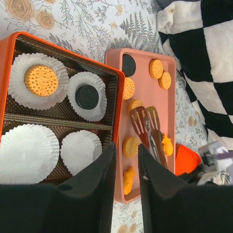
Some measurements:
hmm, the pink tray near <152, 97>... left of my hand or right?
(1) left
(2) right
2
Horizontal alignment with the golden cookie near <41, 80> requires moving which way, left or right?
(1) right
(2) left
2
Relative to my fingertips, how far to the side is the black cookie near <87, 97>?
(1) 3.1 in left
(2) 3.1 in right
1
